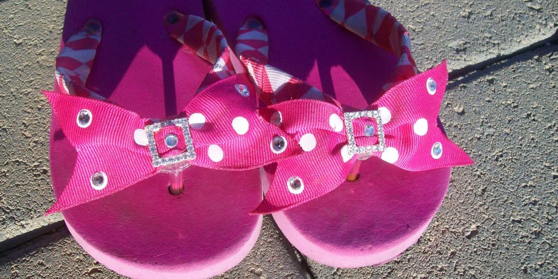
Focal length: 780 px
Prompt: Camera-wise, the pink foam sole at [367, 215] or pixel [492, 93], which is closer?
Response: the pink foam sole at [367, 215]

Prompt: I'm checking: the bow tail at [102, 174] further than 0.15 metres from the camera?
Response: yes

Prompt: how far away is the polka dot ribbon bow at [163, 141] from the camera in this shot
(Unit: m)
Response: ~0.325 metres

